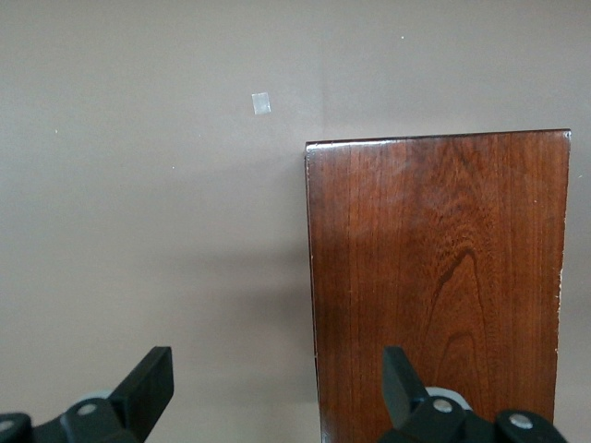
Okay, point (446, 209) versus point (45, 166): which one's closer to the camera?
point (446, 209)
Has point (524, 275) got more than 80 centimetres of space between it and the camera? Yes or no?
No.
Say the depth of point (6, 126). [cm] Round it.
52
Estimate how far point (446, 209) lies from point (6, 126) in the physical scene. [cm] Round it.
61
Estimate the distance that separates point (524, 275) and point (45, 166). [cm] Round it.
65
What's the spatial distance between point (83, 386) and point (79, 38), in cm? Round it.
54
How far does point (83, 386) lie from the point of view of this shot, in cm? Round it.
59
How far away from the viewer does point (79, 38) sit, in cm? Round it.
50
